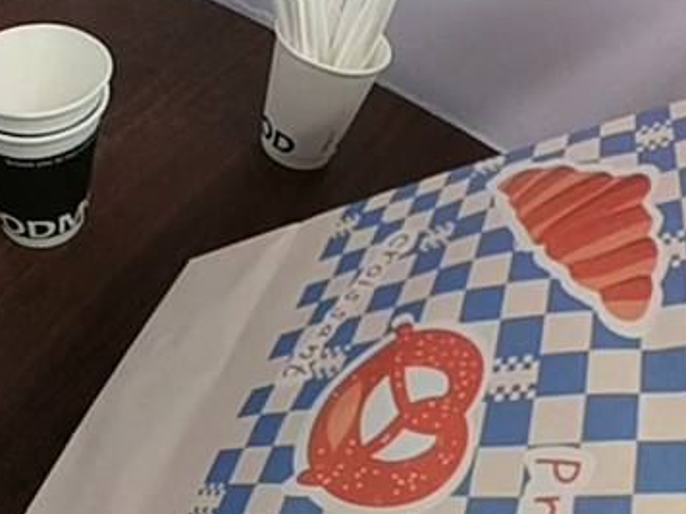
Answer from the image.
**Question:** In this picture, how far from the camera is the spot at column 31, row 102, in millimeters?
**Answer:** Roughly 368 millimeters.

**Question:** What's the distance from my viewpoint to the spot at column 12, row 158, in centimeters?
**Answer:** Roughly 32.9 centimeters.

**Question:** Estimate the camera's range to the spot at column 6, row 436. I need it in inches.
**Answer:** Roughly 12.6 inches.

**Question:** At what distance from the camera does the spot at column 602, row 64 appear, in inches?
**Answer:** Roughly 23.0 inches.

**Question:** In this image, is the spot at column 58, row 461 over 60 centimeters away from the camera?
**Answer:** No.

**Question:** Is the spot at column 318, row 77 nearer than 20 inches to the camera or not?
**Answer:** Yes.

